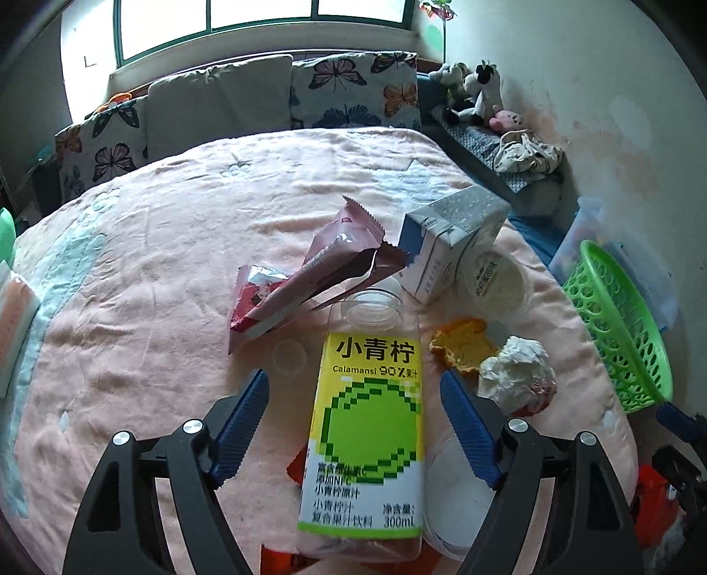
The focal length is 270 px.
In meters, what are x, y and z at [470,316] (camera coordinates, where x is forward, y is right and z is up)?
(0.197, 0.091, -0.012)

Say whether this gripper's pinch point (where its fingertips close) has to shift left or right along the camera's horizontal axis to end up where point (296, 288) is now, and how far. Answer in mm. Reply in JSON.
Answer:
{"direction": "left", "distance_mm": 30}

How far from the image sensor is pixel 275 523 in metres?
0.113

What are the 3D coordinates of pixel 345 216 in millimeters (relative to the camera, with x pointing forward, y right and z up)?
(165, -4, 53)

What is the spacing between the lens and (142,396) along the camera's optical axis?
144mm

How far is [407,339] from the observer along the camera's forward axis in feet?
0.462

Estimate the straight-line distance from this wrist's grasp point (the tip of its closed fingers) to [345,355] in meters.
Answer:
0.009

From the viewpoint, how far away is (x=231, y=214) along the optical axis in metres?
0.258

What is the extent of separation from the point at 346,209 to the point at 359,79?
101.3 cm

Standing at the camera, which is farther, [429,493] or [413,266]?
[413,266]

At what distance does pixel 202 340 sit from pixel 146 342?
0.175ft

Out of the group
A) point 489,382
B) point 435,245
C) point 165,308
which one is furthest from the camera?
point 165,308

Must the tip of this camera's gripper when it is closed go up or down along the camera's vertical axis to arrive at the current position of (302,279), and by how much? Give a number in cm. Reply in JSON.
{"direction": "up", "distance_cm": 4.6}

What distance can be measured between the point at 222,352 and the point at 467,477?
180 millimetres

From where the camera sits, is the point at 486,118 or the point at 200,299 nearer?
the point at 200,299

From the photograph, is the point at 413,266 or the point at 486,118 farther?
the point at 486,118

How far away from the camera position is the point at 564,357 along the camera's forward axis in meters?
0.186

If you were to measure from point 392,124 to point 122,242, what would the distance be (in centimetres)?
106.6

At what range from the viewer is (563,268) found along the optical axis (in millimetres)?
628

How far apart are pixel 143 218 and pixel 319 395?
1.029 ft

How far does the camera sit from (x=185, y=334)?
177mm

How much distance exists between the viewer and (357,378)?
12.3cm

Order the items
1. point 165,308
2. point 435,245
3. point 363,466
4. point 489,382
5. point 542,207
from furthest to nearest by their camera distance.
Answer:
1. point 542,207
2. point 165,308
3. point 435,245
4. point 489,382
5. point 363,466

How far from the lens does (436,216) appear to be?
0.573 feet

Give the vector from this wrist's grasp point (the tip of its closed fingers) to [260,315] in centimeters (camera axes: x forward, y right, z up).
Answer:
(2.2, -5.3, 2.7)

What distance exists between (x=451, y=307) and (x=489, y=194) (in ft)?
0.353

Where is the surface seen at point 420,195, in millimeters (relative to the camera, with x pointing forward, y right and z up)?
(305, 82, 127)
